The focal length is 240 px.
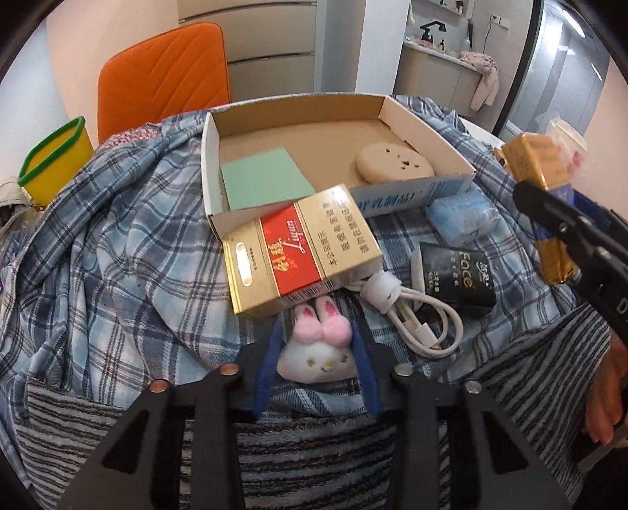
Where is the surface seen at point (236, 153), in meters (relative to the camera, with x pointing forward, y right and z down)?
(0.239, -0.084, -0.121)

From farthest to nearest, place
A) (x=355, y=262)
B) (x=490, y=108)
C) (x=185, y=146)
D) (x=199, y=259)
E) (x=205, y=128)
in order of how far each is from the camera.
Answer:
(x=490, y=108)
(x=185, y=146)
(x=205, y=128)
(x=199, y=259)
(x=355, y=262)

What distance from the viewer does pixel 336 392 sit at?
119 mm

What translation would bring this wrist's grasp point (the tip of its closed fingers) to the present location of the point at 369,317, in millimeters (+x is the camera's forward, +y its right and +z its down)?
(20, 37, 1)

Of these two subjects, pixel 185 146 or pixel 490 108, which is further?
pixel 490 108

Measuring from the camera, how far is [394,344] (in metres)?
0.14

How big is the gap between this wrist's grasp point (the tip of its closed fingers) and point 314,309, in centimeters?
1.0

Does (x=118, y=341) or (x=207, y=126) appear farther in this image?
(x=207, y=126)

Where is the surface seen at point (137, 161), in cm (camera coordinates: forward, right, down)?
(20.2, -19.8, -11.3)

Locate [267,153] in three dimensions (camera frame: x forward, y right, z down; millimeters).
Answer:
(230, -47, -113)

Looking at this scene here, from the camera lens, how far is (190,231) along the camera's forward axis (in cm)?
18.2

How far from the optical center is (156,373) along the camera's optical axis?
0.12 m

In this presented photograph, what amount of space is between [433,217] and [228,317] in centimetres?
17.8

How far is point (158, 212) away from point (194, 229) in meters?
0.05

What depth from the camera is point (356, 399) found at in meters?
0.11

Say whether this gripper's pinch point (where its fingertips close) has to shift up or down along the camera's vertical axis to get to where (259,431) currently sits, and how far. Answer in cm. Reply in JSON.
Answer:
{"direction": "down", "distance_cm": 3.8}

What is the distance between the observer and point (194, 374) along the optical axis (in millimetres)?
119

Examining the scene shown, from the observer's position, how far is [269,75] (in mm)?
752

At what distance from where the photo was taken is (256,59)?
0.67 metres

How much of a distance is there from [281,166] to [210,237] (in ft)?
0.31

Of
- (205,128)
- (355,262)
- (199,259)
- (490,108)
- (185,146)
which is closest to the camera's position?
(355,262)

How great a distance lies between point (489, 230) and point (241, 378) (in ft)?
0.78

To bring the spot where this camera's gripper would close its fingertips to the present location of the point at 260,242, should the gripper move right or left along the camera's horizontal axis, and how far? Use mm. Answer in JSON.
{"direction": "left", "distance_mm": 31}

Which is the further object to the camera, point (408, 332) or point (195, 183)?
point (195, 183)

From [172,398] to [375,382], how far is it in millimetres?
70

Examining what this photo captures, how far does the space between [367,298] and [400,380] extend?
0.08 metres

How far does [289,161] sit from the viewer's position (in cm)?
21.9
